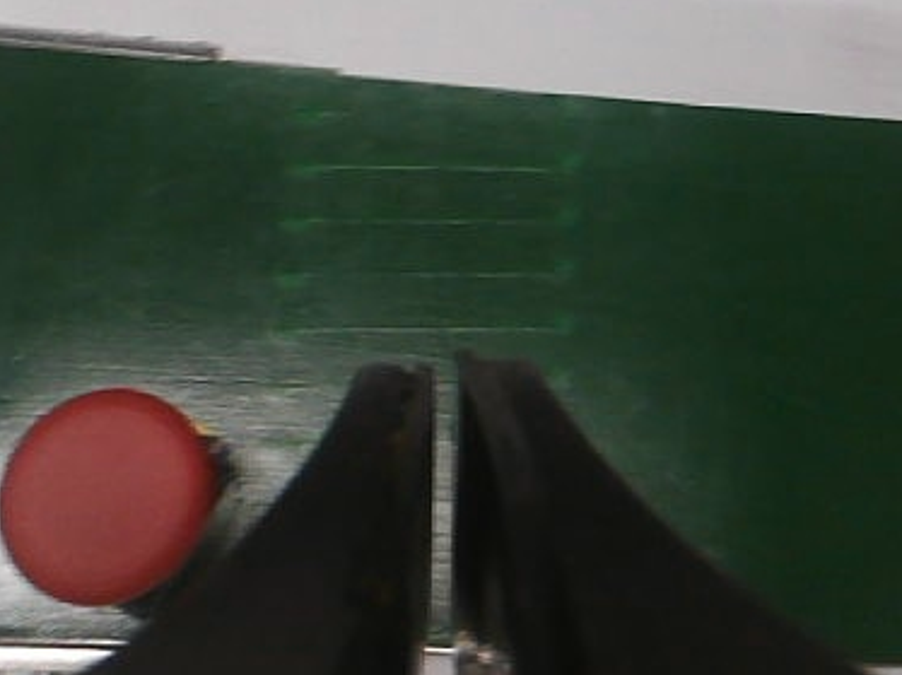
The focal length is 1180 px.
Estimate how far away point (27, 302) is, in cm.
29.6
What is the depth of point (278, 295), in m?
0.30
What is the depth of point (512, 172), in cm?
32.2
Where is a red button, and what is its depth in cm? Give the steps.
Position in the image: (109, 488)
Edge pixels: (34, 425), (178, 568)
Size in the image = sqrt((178 - 34)^2 + (568 - 425)^2) = 203 px
Real size: about 4.1 cm
Depth = focal length * real size / size in the image = 1180 * 4.1 / 203 = 23.8 cm
